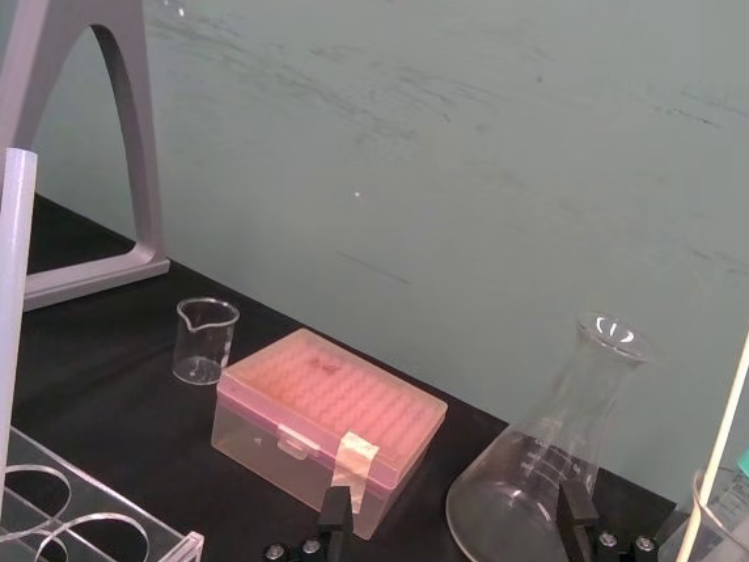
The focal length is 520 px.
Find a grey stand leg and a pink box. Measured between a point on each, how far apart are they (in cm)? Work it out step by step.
Grey stand leg: at (47, 25), depth ≈ 29.3 cm
Pink box: at (290, 404), depth ≈ 28.6 cm
Offset in the image plane ≈ 25.7 cm
Depth offset = 29.3 − 28.6 = 0.7 cm
Straight-line distance = √(offset in the image plane² + depth offset²) = √(25.7² + 0.7²) = 25.7 cm
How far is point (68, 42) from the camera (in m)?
0.31
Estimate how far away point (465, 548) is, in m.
0.29
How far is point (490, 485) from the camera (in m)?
0.29
